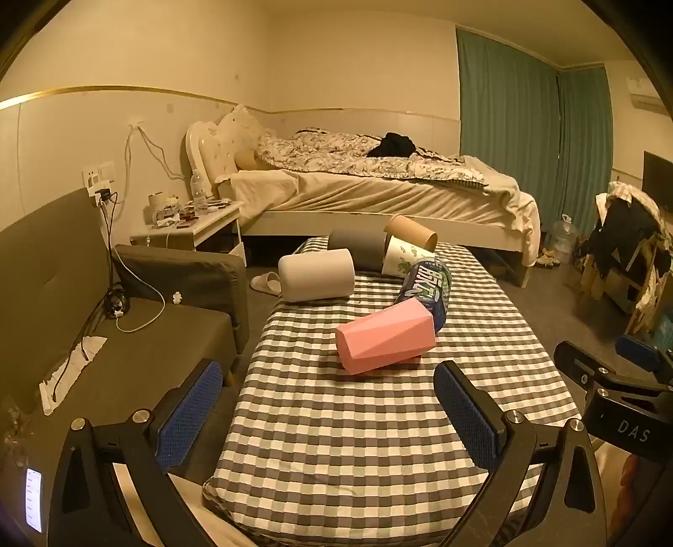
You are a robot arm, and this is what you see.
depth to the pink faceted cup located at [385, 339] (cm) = 24.3
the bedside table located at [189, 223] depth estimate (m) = 0.920
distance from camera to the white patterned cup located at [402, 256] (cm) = 40.5
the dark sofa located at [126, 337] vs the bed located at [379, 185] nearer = dark sofa
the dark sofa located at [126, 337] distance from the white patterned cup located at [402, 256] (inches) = 29.2
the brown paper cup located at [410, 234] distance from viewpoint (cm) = 45.3
